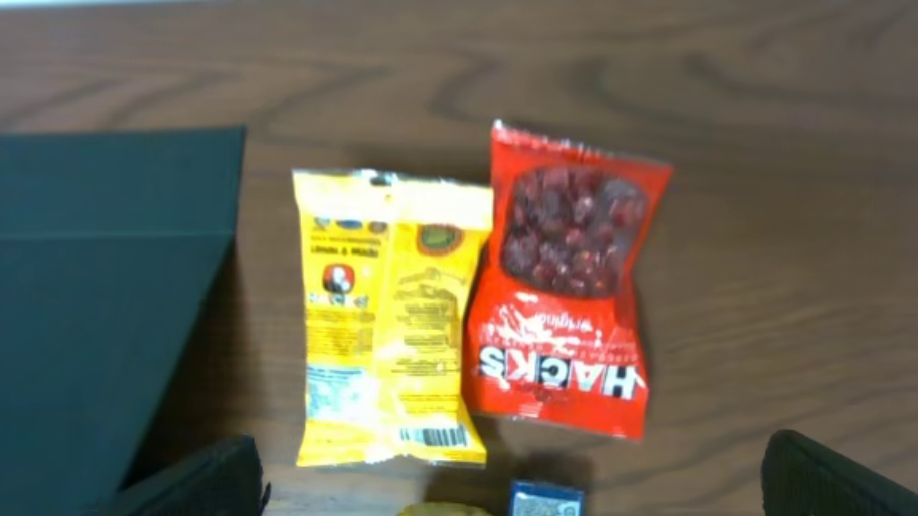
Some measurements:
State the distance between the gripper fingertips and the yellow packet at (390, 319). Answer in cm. 19.9
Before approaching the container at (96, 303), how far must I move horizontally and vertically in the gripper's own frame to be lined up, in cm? 25.1 left / 6.9 down
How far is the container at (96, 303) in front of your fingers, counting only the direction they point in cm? 20.6
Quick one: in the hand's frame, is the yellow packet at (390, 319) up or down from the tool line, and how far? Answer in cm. 6.4 down
